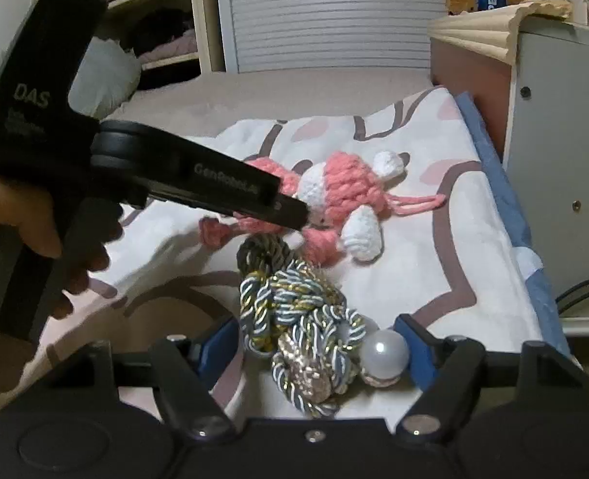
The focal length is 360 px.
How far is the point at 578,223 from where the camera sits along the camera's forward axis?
21.4 centimetres

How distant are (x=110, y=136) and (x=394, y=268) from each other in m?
0.15

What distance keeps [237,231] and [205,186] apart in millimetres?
123

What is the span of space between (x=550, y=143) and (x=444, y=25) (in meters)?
0.42

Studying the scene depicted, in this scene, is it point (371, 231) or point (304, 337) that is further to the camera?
point (371, 231)

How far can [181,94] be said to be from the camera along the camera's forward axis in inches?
34.06

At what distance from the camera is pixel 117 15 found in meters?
1.10

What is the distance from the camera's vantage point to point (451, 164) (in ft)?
0.76

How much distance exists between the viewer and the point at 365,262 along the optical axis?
0.20 meters

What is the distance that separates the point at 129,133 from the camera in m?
0.12

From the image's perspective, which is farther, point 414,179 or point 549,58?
point 414,179

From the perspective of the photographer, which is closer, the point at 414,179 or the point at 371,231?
the point at 371,231

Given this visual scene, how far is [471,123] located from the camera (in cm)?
26.4

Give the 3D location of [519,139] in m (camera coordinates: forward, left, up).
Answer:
(0.200, -0.149, 0.067)

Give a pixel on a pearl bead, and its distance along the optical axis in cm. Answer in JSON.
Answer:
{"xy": [384, 352], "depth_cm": 11.1}

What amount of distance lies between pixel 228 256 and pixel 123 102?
96.5 cm

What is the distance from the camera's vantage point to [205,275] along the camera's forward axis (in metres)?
0.23

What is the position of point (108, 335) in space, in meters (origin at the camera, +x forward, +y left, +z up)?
(0.191, 0.112, -0.057)

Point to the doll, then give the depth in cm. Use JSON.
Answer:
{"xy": [340, 197], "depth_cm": 21.5}
